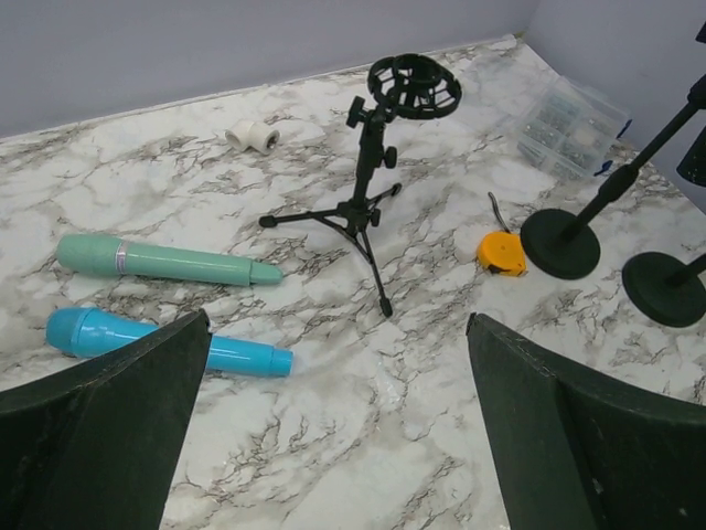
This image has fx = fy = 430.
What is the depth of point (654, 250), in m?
0.62
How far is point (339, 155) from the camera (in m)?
0.62
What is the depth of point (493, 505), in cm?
41.6
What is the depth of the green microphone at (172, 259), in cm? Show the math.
Real span ≈ 22.7 cm
Edges: (56, 252), (275, 267)
Span in the image = √((275 - 56)² + (267 - 252)²) = 220 px
Depth = focal length × real span / span in the image = 430 × 22.7 / 220 = 44.4 cm
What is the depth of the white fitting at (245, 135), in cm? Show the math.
Real span ≈ 7.1 cm
Edges: (225, 134), (278, 139)
Span in the image = √((278 - 225)² + (139 - 134)²) = 53 px
Depth = focal length × real span / span in the image = 430 × 7.1 / 53 = 57.6 cm
